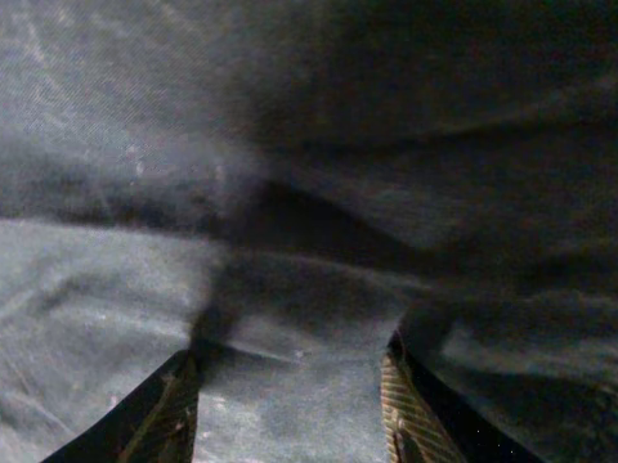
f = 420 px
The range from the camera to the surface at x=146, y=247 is eleven centimetres.
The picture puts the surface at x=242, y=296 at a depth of ten centimetres.
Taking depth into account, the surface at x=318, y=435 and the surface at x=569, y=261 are eight centimetres apart.
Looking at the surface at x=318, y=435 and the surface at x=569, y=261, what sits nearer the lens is the surface at x=569, y=261.
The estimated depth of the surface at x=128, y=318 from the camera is eleven centimetres.
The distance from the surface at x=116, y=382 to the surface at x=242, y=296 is six centimetres.
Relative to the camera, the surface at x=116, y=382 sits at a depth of twelve centimetres.
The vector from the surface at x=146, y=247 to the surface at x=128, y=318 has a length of two centimetres.
